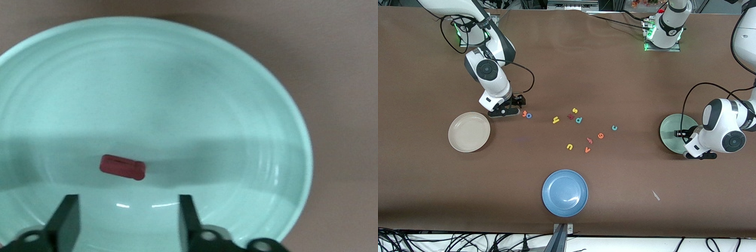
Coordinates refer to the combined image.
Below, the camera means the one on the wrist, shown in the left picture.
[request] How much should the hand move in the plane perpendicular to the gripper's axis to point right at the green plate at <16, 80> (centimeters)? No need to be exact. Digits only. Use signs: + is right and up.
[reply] -6, 7
